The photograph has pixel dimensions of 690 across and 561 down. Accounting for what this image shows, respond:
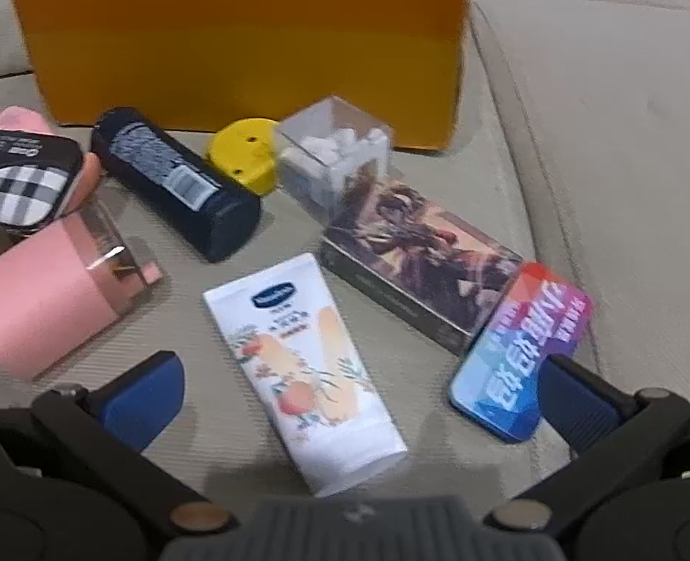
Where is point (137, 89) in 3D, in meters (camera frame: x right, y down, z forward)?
(-0.142, -0.126, 0.339)

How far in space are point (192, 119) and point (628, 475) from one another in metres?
0.347

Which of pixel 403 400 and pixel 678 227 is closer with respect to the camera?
pixel 403 400

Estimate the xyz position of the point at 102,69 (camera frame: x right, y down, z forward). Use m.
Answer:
(-0.166, -0.139, 0.327)

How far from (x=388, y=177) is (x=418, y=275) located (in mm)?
66

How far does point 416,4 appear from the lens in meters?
0.271

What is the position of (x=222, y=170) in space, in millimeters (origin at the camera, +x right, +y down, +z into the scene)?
(-69, -61, 300)

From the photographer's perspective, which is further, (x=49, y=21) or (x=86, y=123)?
(x=86, y=123)

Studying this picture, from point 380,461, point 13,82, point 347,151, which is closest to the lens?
point 380,461

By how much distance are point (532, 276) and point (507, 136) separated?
0.134m

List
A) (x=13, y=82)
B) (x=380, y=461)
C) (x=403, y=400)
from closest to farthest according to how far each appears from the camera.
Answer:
(x=380, y=461) < (x=403, y=400) < (x=13, y=82)

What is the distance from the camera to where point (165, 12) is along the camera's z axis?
0.949 feet

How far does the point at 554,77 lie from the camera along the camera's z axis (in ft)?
1.284

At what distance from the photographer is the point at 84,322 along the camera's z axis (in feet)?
0.784

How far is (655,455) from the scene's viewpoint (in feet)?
0.230

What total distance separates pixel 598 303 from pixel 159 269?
0.228m

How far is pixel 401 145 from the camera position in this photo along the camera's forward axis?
0.334m

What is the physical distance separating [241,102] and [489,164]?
0.161 meters

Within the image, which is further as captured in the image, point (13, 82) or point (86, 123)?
point (13, 82)

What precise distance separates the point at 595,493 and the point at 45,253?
0.244m

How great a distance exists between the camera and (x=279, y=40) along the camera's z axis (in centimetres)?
29.8

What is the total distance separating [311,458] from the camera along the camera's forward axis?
20.8cm

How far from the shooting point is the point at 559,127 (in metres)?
0.349
